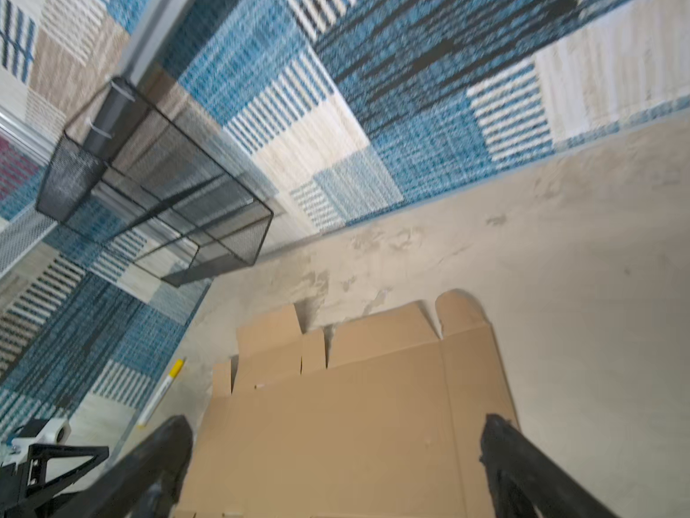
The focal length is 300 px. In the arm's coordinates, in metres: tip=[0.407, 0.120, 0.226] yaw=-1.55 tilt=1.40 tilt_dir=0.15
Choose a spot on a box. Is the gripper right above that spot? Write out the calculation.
Box: at (337, 439)
Spot straight below the gripper: below the image
Error right in the image ≈ -0.143 m
Error up in the image ≈ 0.100 m
Image right, in the arm's axes = (cos(yaw), sin(yaw)) = (cos(-1.55), sin(-1.55)) = (0.021, -1.000)
Image up, in the arm's axes = (-sin(yaw), cos(yaw)) = (1.000, 0.021)
Move = error right * image right + error up * image up = -0.143 * (0.021, -1.000) + 0.100 * (1.000, 0.021) = (0.097, 0.145) m
New position = tip + move = (0.407, 0.120) + (0.097, 0.145) = (0.504, 0.265) m
Length of the move = sqrt(0.097^2 + 0.145^2) = 0.174 m
Lined up (within 0.02 m)? 0.174 >= 0.02, so no
